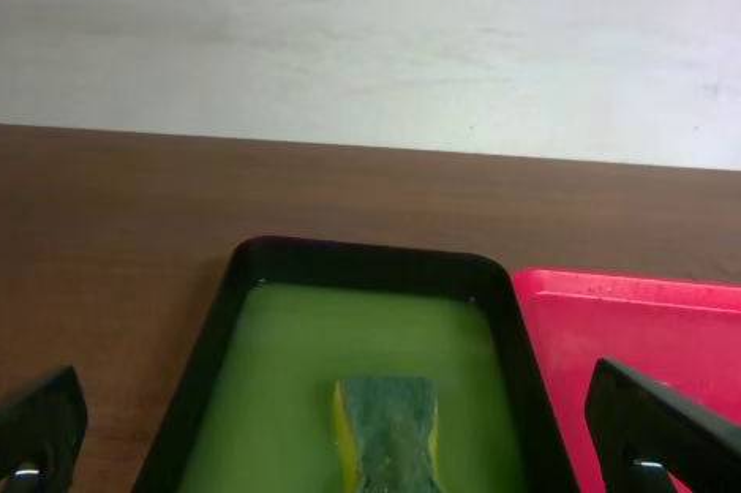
Is the sponge less than 7.4 centimeters away from the gripper tips or not? Format: JSON
Answer: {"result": false}
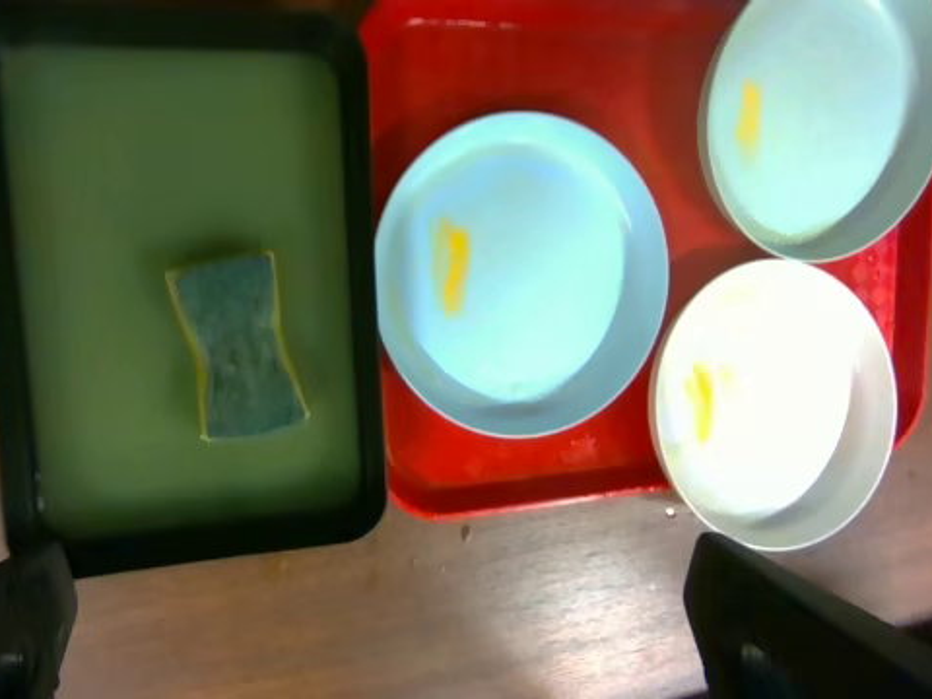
Is the sponge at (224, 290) less than 14 centimeters away from the gripper tips or not? Format: JSON
Answer: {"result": false}
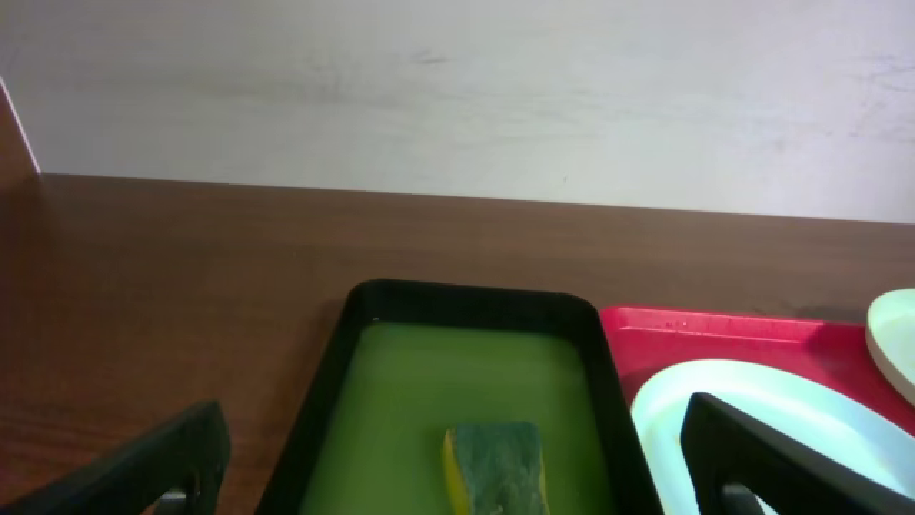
Is the smeared plate at (792, 402) less than 20 centimeters away from the gripper tips or not? Format: JSON
Answer: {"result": false}
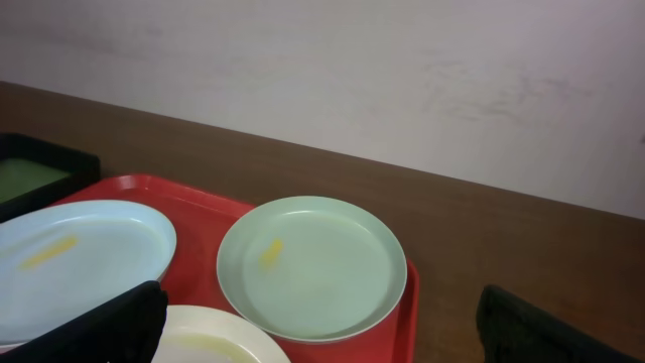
Is the smeared plate at (84, 248) less than 63 centimeters away from the gripper tips or not? Format: JSON
Answer: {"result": true}
